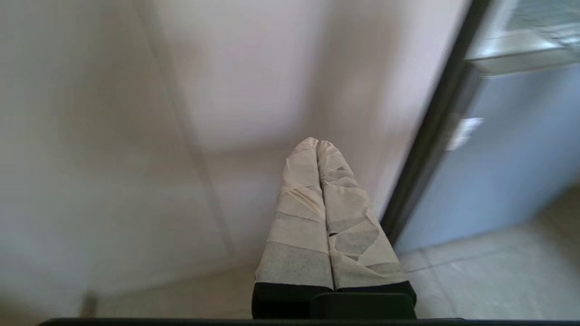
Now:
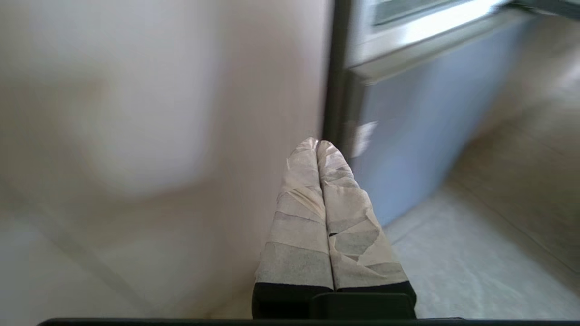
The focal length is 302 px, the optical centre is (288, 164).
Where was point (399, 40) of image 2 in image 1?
[529, 44]
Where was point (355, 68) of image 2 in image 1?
[476, 61]
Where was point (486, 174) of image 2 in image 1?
out of view
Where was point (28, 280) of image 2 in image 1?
[167, 175]
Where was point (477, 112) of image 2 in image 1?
out of view
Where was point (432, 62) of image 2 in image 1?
[562, 69]
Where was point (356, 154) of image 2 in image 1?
[451, 147]
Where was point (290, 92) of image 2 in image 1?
[407, 72]
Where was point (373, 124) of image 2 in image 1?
[478, 120]
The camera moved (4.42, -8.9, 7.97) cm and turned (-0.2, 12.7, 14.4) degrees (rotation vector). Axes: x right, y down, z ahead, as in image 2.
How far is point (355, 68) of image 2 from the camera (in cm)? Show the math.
Match in image 1: (476, 61)
Lens distortion: small
Without the rotation = (476, 61) rotated by (0.2, -12.7, -14.4) degrees = (366, 38)
Parallax in y = 38 - 68 = -30 px
Pixels from centre = 38 - 164 = -126 px
Depth = (focal length * move down - pixels from centre * move ahead) / parallax = (302 * (-8.9) - (-126) * 7.97) / (-30) = (-2687.8 - (-1004.22)) / (-30) = -1683.58 / (-30) = 56.1 cm
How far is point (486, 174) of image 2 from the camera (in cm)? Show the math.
Match in image 1: out of view, so can't triangulate
Estimated depth ~ 141.7 cm
